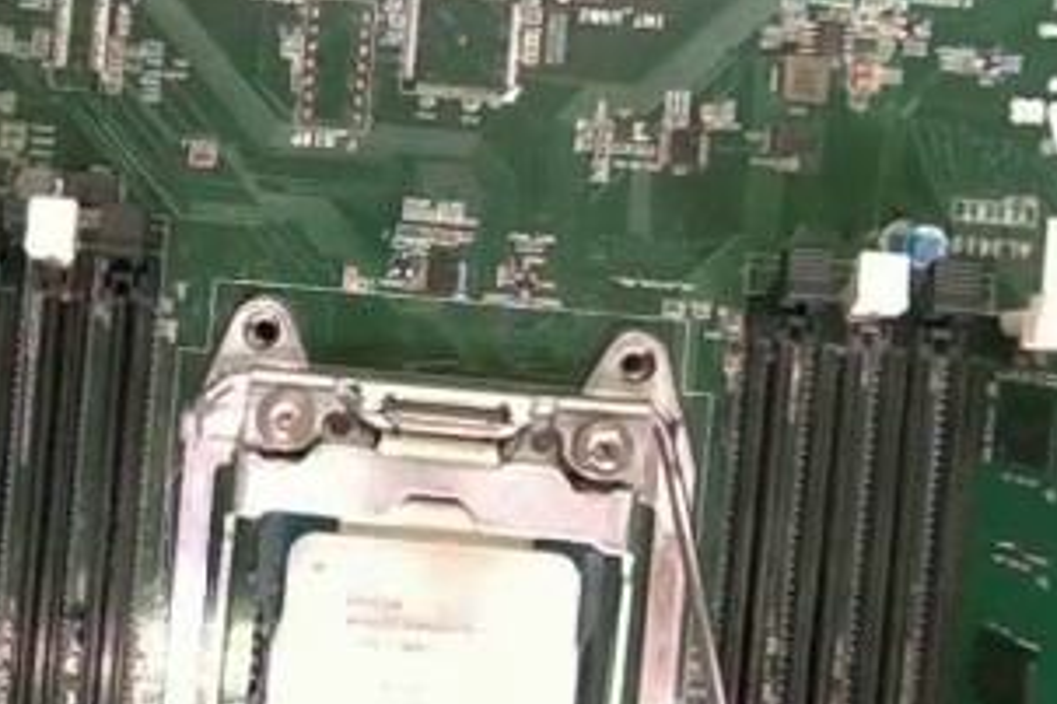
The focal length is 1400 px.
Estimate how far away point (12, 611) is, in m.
0.207
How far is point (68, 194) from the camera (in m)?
0.207
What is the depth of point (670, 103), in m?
0.207
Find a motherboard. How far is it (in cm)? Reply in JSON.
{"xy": [418, 50], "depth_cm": 20.8}
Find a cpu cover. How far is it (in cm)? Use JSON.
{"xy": [418, 443], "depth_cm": 20.2}
